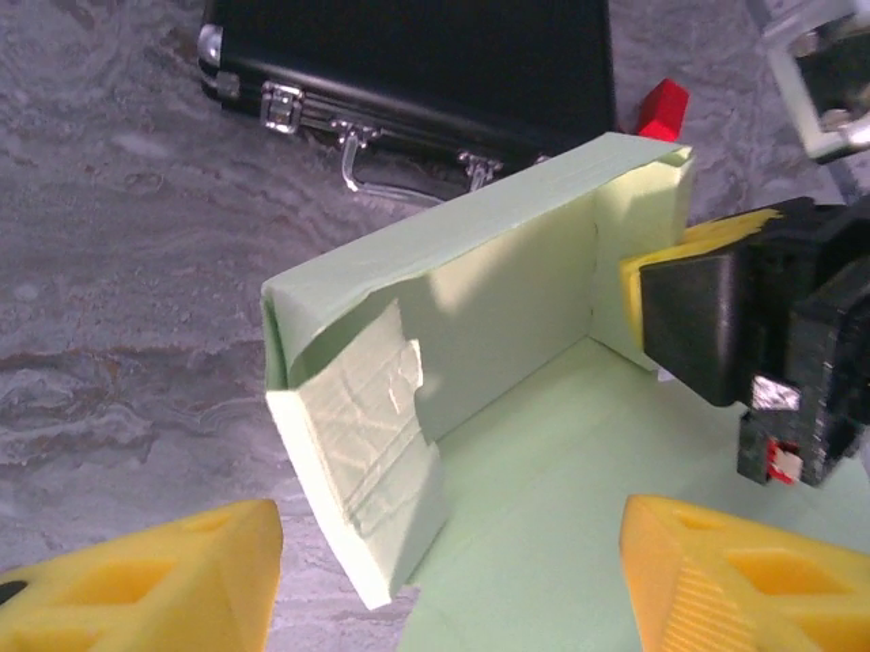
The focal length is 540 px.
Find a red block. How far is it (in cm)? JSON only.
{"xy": [662, 109], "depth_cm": 48.6}
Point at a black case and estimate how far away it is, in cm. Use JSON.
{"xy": [494, 87], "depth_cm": 37.6}
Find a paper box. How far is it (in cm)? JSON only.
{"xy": [472, 413], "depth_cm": 22.6}
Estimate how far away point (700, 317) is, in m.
0.177
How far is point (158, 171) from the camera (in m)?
0.342
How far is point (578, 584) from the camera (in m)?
0.175
